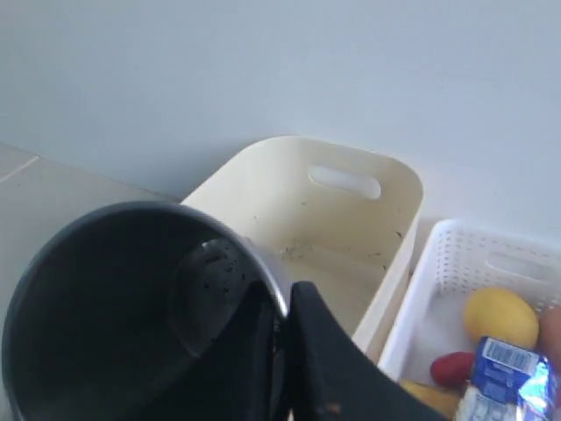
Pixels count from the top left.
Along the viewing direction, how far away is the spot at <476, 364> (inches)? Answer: approximately 11.8 inches
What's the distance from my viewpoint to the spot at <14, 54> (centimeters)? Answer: approximately 59.0 centimeters
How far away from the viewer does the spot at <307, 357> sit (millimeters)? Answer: approximately 79 millimeters
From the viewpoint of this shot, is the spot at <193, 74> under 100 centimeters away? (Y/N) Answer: Y
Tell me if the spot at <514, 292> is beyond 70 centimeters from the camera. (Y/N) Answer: N
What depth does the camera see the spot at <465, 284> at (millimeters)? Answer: approximately 407 millimeters
